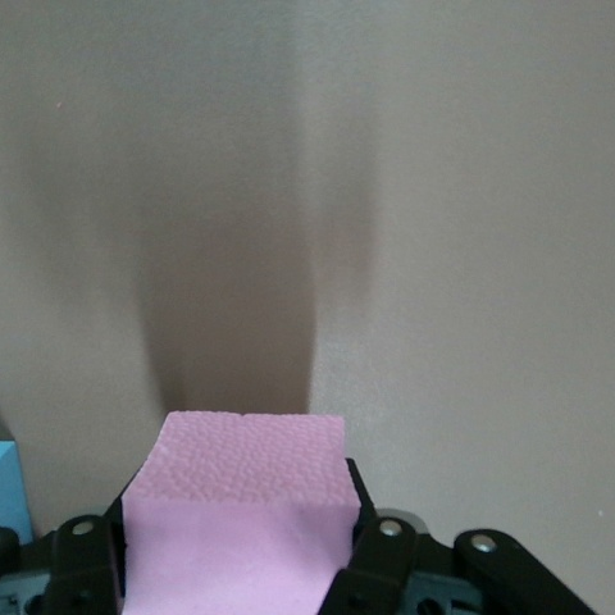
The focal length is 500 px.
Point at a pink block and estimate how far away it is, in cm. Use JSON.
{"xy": [241, 505], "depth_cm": 11.9}
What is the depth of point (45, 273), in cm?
20.1
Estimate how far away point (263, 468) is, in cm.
13.4
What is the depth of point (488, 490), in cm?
23.2
